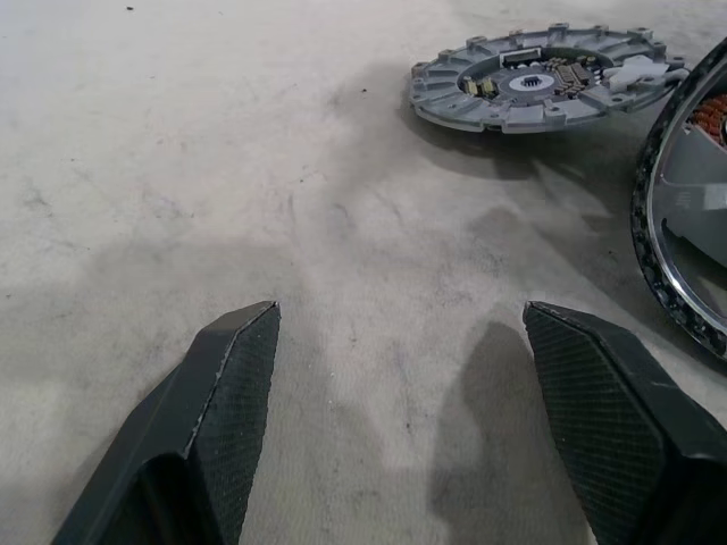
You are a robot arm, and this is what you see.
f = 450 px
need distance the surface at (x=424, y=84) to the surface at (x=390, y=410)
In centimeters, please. Looks like 12.7 centimeters.
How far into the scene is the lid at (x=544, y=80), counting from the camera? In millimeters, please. Maybe 163 millimeters.
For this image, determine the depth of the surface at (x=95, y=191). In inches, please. It's about 5.7 inches away.
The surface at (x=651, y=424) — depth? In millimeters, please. About 60 millimeters.
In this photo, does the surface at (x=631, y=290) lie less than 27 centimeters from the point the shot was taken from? yes
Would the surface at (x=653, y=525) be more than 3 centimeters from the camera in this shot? yes
